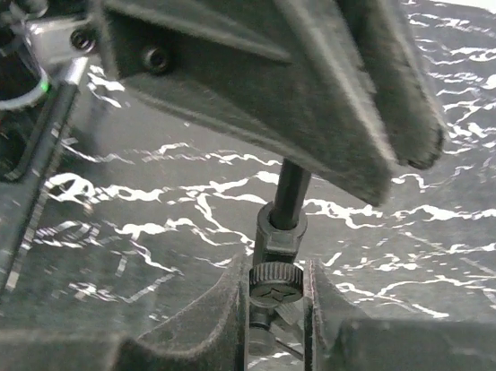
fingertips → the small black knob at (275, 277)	0.010 m
